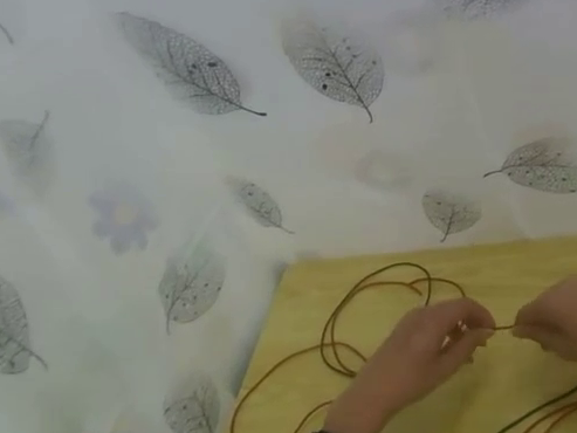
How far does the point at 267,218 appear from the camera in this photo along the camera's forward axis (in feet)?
2.652

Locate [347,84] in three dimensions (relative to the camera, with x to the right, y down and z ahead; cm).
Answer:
(6.0, -15.6, 58.6)

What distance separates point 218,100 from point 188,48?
7.2cm

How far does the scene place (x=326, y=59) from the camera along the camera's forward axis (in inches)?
22.53

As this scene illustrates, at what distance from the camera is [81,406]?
0.587 metres

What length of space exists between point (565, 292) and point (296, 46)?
1.235 ft

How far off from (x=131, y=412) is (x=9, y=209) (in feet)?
0.816

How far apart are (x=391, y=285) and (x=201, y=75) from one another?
0.383m

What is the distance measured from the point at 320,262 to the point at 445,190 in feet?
0.781

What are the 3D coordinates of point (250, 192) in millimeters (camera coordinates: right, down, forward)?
(-48, -35, 771)

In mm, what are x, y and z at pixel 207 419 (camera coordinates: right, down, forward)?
(-83, 251, 703)

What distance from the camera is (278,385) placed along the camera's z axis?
0.739 m

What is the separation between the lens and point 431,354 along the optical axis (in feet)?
1.672

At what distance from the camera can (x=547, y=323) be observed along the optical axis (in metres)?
0.473

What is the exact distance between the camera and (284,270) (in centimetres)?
87.4

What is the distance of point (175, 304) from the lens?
0.729 m

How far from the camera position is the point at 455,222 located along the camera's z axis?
2.398 ft
